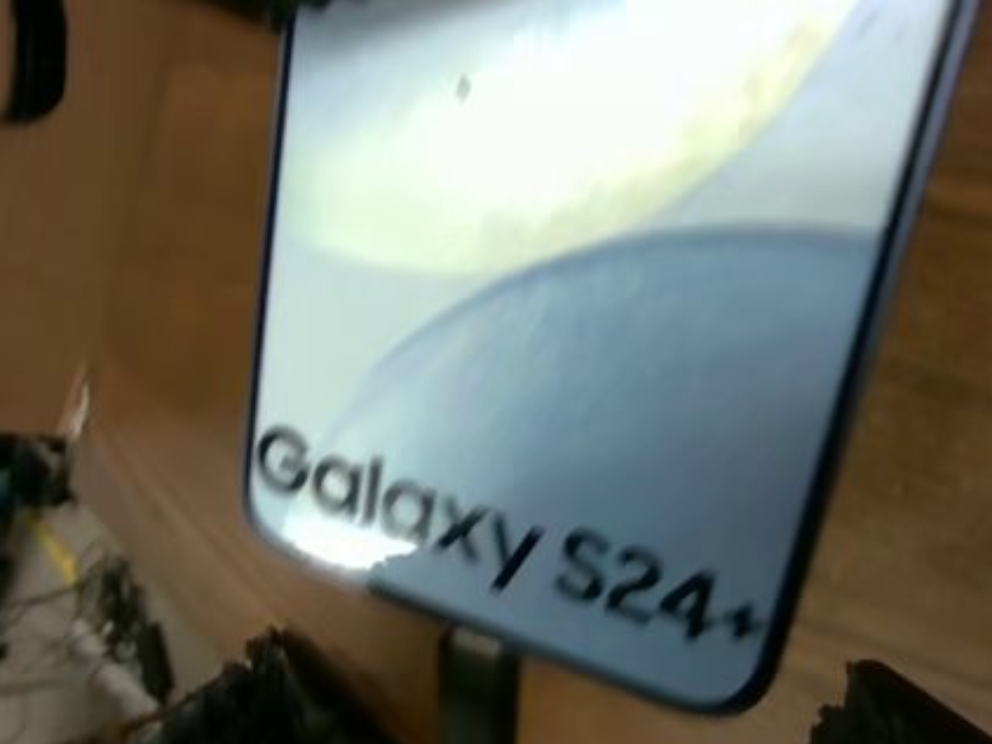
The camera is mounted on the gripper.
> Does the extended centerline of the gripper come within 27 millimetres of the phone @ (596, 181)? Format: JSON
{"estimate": false}
